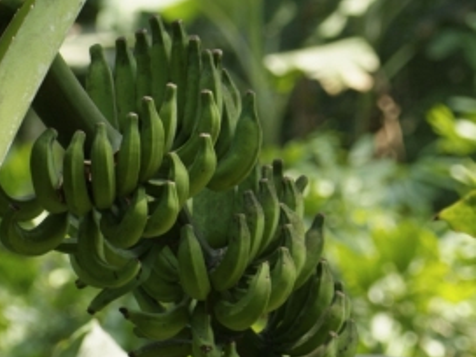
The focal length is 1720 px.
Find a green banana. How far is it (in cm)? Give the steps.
Position in the image: (240, 149)
Edges: (223, 191), (254, 97)
Apparent size = sqrt((254 - 223)**2 + (191 - 97)**2) = 99 px
Physical size ~ 13.2 cm
Distance = focal length * physical size / apparent size = 1720 * 13.2 / 99 = 229.3 cm
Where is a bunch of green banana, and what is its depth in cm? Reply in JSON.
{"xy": [193, 242], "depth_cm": 221.3}
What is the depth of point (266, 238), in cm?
229.2
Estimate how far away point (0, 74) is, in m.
2.090
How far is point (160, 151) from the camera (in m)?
2.191
